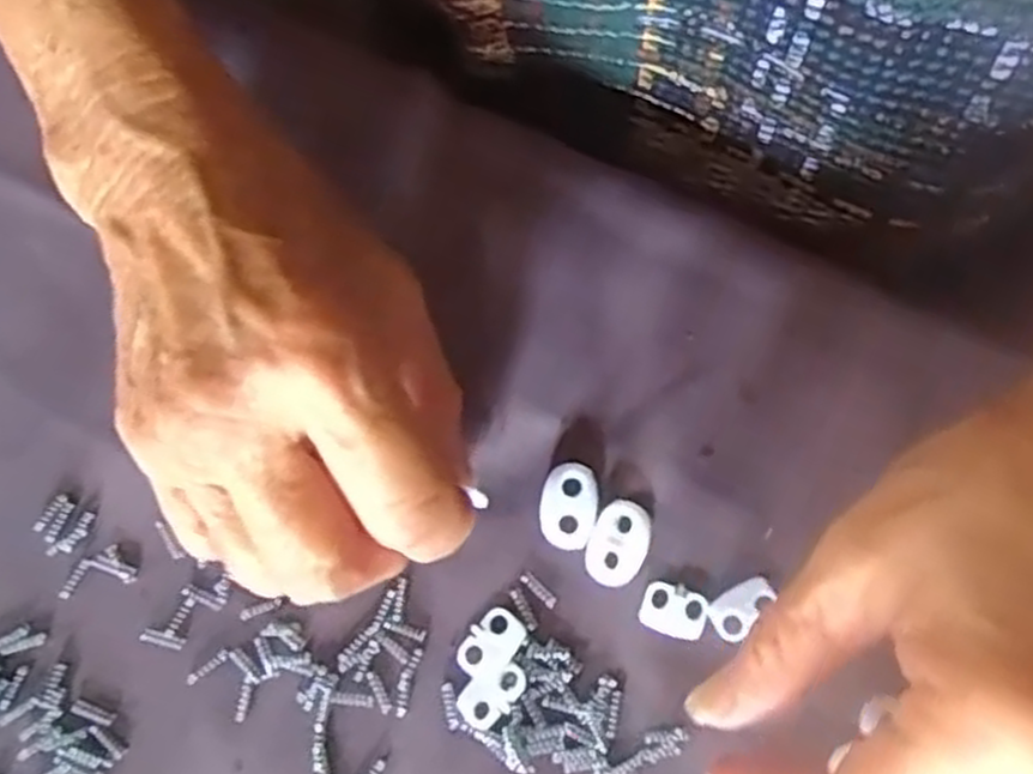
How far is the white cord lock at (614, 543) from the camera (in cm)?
25.7
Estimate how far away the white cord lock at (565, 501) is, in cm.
26.1
